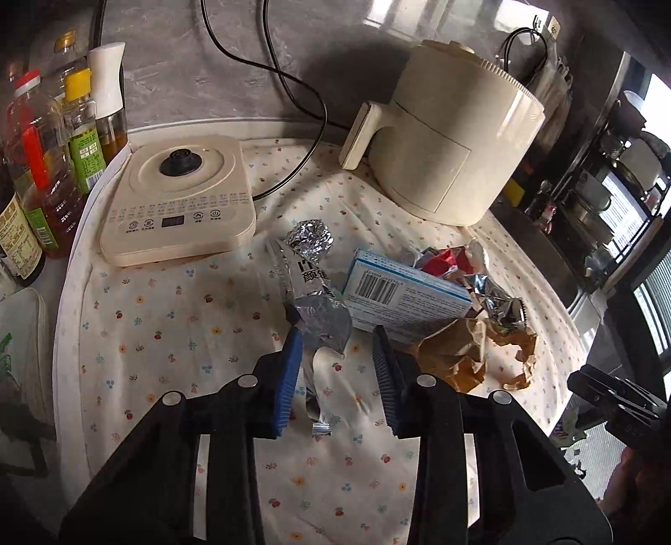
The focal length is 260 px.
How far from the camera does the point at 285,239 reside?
0.248m

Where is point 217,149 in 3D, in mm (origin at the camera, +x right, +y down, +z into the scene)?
(-164, -165, 306)

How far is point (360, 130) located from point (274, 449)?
1.200ft

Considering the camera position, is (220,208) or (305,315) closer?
(305,315)

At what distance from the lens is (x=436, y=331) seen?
0.204 metres

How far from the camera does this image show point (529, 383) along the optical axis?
204 mm

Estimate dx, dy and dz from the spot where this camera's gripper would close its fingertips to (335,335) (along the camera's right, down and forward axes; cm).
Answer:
(0.1, 1.3, 4.8)

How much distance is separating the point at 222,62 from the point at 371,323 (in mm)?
400

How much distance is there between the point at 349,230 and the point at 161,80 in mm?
360

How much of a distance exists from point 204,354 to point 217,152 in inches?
10.47

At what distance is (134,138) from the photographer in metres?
0.270

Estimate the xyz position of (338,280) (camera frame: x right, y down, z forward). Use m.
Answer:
(0.003, 0.011, 0.252)

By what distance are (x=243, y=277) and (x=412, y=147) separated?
26.4 cm

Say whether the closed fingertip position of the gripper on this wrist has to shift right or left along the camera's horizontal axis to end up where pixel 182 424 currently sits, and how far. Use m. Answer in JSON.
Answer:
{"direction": "left", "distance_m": 0.044}

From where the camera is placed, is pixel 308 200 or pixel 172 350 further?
pixel 308 200

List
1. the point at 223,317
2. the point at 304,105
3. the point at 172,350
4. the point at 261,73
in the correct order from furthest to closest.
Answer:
the point at 304,105 > the point at 261,73 > the point at 223,317 > the point at 172,350

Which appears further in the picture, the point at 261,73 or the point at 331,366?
the point at 261,73

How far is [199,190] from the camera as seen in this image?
0.811ft

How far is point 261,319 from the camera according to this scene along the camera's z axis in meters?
0.207

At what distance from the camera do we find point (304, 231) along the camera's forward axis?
0.798 ft

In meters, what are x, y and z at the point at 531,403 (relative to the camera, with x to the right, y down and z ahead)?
(0.240, 0.164, 0.213)

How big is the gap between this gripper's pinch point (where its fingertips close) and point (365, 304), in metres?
0.078

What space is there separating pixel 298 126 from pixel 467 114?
0.275 meters

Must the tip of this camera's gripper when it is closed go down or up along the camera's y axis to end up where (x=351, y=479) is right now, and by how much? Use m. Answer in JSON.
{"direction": "down", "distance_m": 0.118}

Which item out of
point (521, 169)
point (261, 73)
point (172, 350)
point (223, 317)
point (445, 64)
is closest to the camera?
point (172, 350)

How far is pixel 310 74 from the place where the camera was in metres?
0.329

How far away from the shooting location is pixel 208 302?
0.201 m
